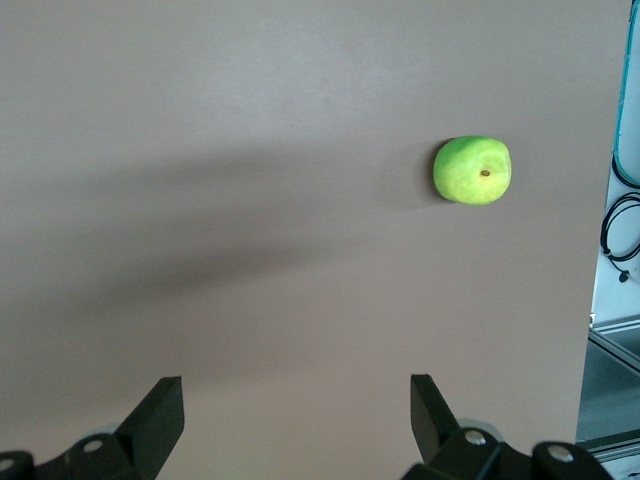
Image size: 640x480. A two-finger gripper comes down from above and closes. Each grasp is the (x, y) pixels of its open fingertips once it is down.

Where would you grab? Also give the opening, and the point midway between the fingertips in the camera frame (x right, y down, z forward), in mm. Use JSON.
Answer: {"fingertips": [[459, 207], [482, 129]], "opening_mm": 90, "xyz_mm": [168, -82, 439]}

